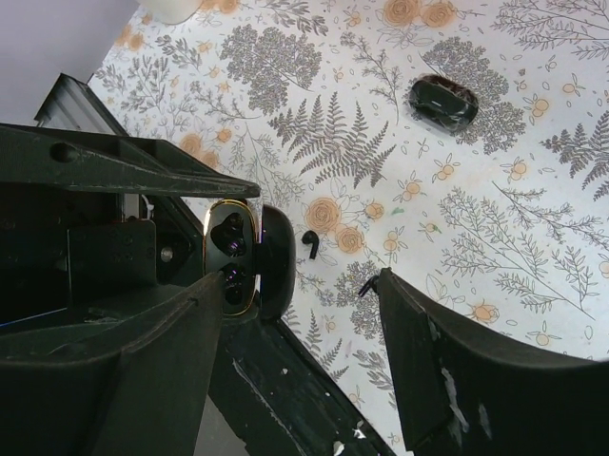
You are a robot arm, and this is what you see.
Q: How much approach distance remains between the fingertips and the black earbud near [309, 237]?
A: 170 mm.
